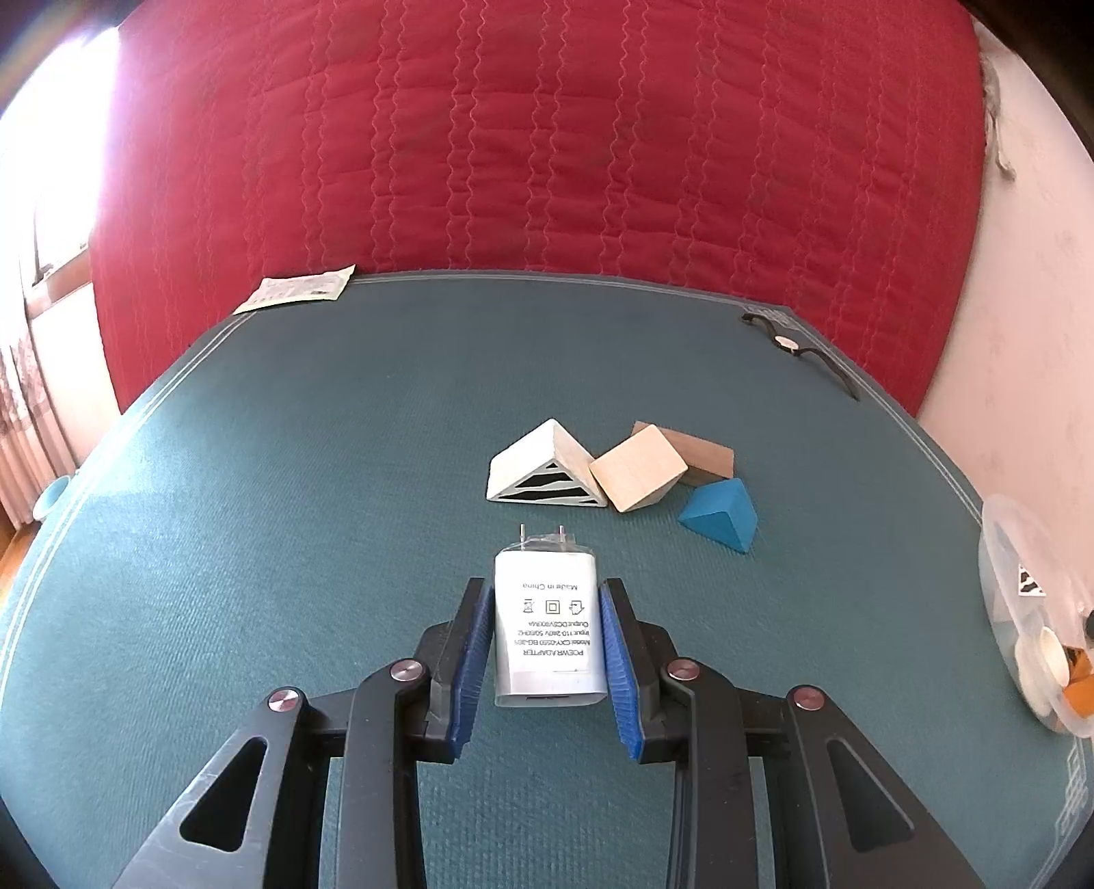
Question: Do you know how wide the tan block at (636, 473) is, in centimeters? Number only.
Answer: 3.9

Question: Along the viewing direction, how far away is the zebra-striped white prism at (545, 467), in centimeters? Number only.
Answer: 18.5

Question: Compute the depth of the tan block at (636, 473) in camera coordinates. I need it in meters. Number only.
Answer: 0.197

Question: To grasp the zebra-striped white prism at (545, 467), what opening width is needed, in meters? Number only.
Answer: 0.049

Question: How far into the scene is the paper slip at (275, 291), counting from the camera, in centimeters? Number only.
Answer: 41.1

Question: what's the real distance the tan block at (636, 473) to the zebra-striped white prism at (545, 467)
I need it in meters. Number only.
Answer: 0.045

